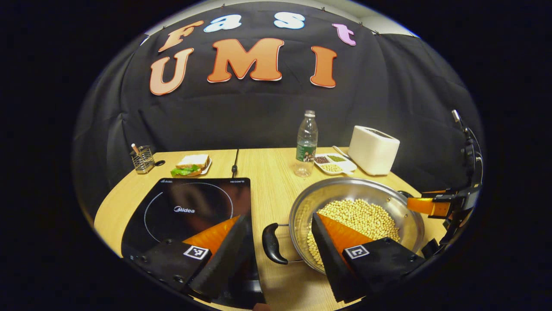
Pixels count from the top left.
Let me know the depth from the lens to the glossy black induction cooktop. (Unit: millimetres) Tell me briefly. Maybe 216 millimetres.
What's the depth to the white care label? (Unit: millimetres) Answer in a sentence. This image doesn't seem to have a white care label in it.
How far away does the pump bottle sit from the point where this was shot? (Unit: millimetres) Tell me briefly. There isn't a pump bottle in this view.
